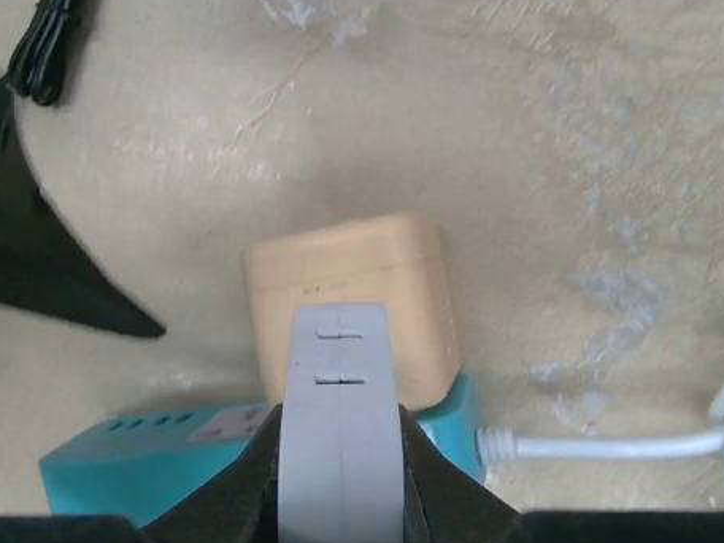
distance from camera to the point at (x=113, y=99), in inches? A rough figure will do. 11 inches
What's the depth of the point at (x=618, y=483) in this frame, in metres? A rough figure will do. 0.24 metres
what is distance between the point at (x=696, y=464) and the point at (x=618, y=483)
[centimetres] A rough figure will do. 3 centimetres
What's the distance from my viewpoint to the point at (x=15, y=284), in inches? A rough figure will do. 7 inches
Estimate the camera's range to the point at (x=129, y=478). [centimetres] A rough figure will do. 24 centimetres
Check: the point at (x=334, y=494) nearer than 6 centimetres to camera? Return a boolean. False
